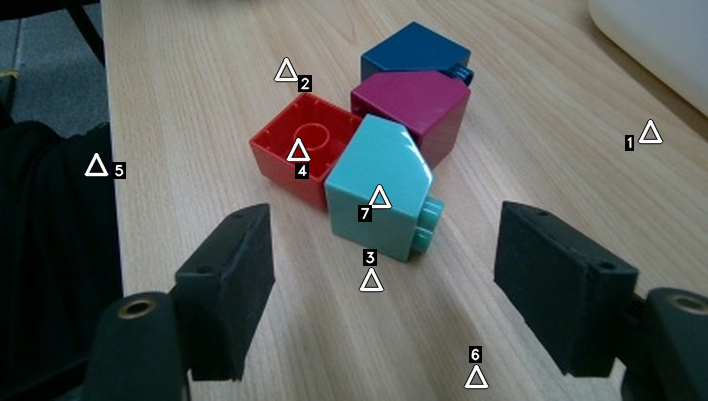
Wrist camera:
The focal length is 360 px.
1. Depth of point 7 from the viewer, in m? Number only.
0.103
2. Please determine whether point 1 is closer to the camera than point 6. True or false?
False.
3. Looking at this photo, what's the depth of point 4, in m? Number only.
0.126
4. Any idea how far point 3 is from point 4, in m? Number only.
0.051
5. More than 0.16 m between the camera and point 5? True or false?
True.
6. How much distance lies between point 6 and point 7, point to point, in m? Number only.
0.060
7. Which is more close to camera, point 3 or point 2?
point 3
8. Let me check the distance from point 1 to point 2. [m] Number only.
0.167
